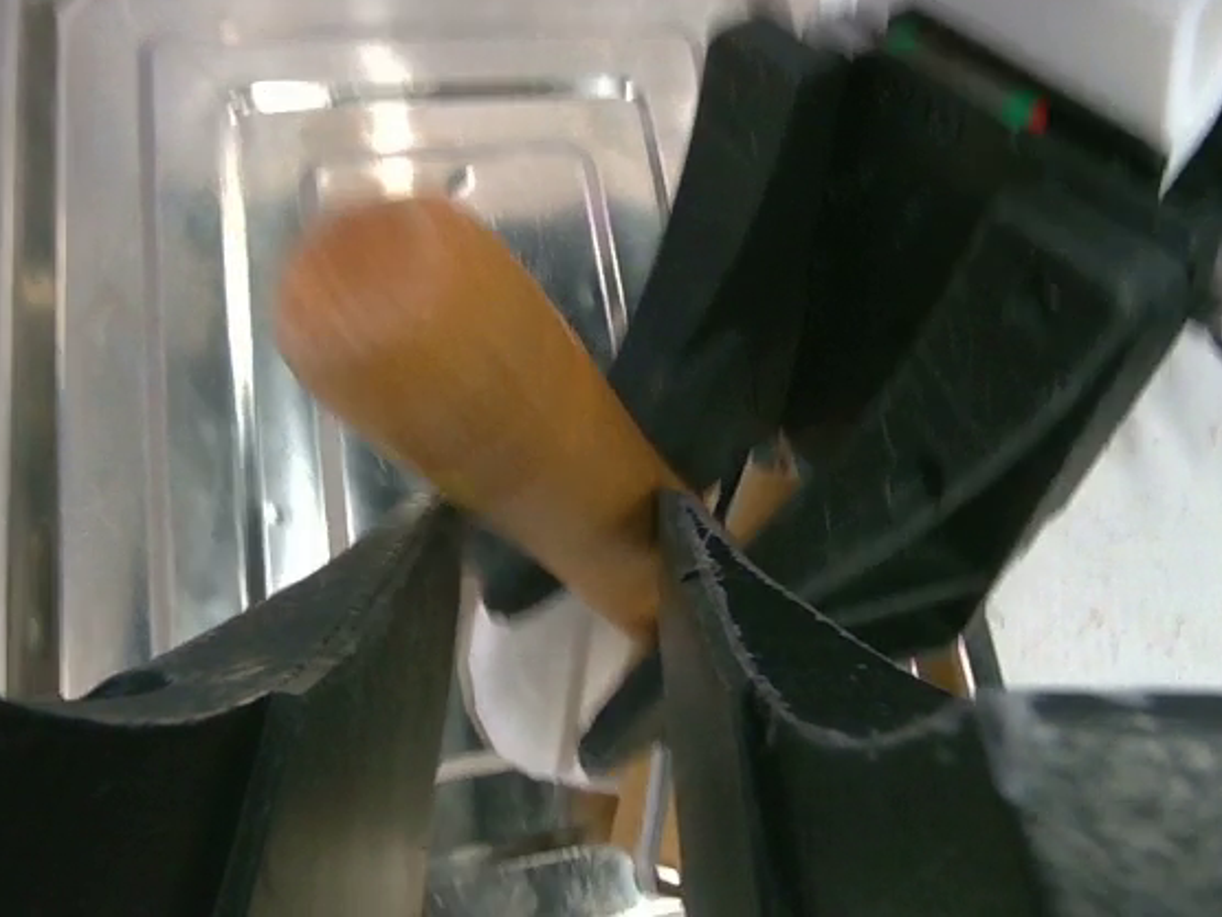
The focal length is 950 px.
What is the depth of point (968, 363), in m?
0.132
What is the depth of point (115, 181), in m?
0.268
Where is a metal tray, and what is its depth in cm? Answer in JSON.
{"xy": [251, 64], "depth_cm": 28.7}
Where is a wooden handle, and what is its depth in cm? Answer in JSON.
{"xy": [431, 350], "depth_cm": 11.0}
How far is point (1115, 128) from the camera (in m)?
0.133
